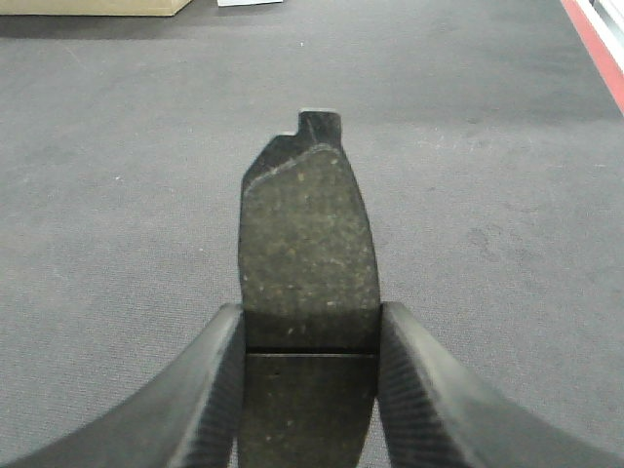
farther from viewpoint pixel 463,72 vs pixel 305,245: pixel 463,72
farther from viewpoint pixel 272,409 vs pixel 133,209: pixel 133,209
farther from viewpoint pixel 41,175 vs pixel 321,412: pixel 41,175
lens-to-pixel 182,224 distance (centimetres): 51
